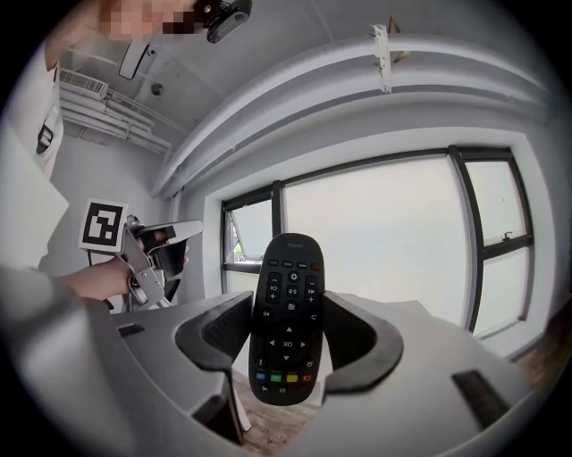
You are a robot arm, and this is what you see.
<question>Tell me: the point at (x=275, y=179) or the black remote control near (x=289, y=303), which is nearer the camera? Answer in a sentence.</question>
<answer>From the camera's viewpoint, the closer of the point at (x=275, y=179) and the black remote control near (x=289, y=303) is the black remote control near (x=289, y=303).</answer>
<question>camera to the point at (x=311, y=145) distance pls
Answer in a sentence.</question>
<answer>The estimated depth of the point at (x=311, y=145) from the camera is 35.7 inches.</answer>
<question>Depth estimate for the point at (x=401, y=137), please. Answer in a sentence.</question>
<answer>In this image, the depth of the point at (x=401, y=137) is roughly 26.2 inches.</answer>
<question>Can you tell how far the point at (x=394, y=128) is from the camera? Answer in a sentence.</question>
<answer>In this image, the depth of the point at (x=394, y=128) is roughly 24.5 inches.</answer>
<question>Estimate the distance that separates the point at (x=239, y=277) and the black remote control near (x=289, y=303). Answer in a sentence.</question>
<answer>The distance of the point at (x=239, y=277) from the black remote control near (x=289, y=303) is about 66.7 inches.</answer>
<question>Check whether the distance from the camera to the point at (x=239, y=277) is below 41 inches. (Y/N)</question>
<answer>N</answer>
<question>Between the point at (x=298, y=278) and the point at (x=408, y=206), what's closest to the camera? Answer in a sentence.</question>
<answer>Of the point at (x=298, y=278) and the point at (x=408, y=206), the shallower in depth is the point at (x=298, y=278).</answer>
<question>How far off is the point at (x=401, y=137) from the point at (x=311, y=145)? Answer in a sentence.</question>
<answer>The distance separating the point at (x=311, y=145) and the point at (x=401, y=137) is roughly 26.1 inches.</answer>
